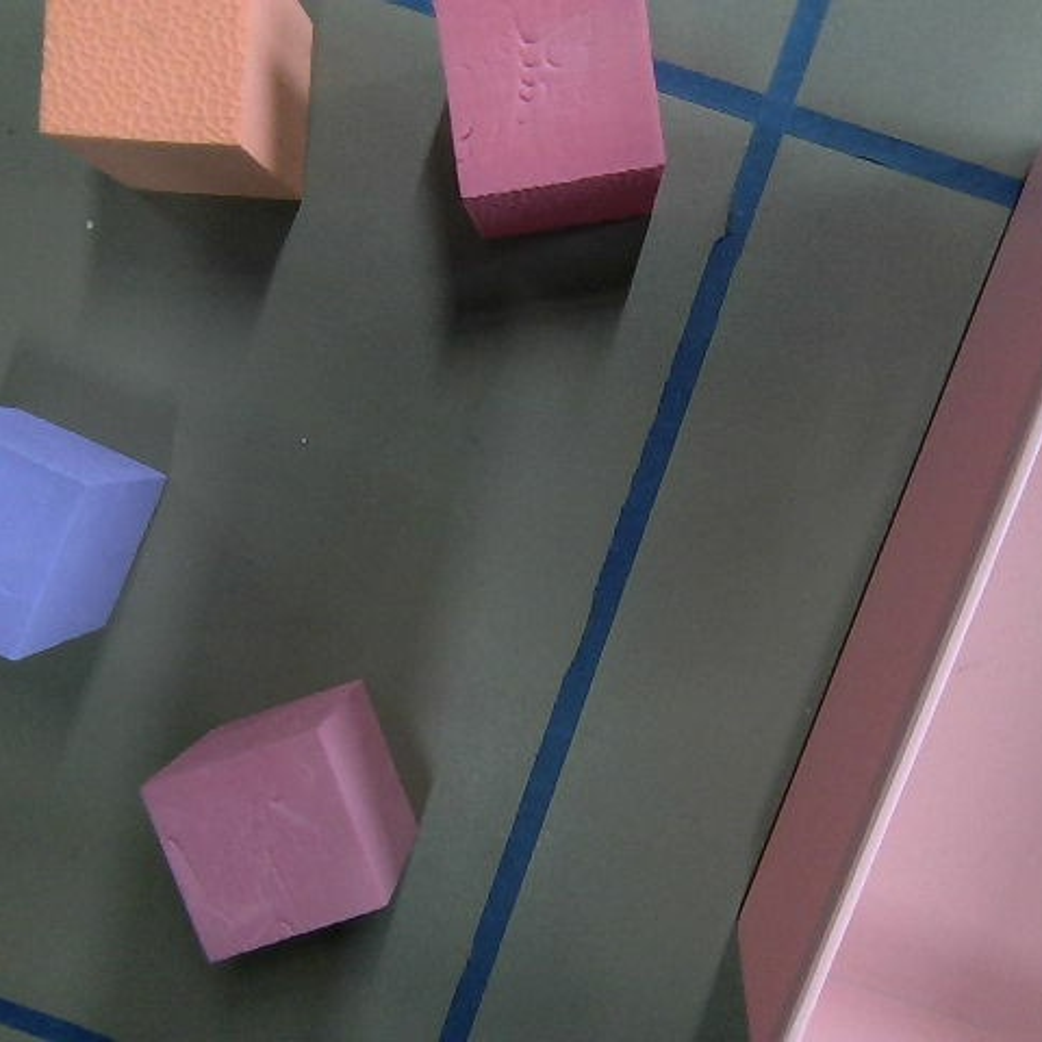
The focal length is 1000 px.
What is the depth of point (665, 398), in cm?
34.7
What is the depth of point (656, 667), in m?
0.354
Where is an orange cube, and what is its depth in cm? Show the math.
Position in the image: (179, 96)
Edges: (41, 86), (306, 100)
Size in pixels = √((306 - 41)² + (100 - 86)²) = 265 px
Real size ≈ 8.0 cm
Depth = focal length · real size / size in pixels = 1000 · 8.0 / 265 = 30.2 cm
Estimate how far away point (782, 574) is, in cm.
35.0
